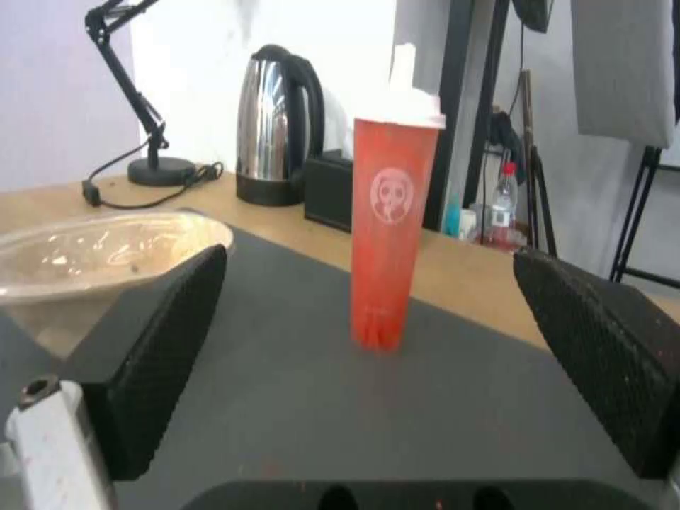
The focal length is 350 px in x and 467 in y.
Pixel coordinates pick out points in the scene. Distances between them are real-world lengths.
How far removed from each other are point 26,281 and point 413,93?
1.156ft

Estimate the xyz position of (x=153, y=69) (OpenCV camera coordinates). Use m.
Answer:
(-0.572, -0.420, 1.039)

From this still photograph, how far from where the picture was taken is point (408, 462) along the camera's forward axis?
0.823ft

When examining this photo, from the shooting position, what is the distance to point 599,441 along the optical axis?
11.29 inches

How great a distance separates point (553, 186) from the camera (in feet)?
7.772

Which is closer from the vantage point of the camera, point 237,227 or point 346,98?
point 237,227

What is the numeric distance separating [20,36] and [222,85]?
0.500m

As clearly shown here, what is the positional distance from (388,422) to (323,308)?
0.508ft

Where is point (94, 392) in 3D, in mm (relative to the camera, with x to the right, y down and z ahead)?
(-48, 20, 67)

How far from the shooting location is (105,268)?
351mm

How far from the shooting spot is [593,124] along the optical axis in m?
1.550

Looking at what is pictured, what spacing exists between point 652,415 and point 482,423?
238 mm

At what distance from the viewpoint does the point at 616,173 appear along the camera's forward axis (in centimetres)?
213.6

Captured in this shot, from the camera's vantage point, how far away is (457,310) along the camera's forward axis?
0.449 meters

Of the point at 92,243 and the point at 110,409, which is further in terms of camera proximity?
the point at 92,243

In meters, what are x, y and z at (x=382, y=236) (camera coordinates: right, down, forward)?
(0.038, -0.012, 0.315)

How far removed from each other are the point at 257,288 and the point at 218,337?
0.311 feet

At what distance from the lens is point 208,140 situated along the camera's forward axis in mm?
985

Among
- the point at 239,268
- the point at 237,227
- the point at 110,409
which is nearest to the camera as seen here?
the point at 110,409

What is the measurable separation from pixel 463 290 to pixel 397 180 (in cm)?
25.4

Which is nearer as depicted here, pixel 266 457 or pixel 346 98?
pixel 266 457

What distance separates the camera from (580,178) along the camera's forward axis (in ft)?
7.434

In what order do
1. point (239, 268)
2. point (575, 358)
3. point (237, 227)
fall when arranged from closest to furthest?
1. point (575, 358)
2. point (239, 268)
3. point (237, 227)
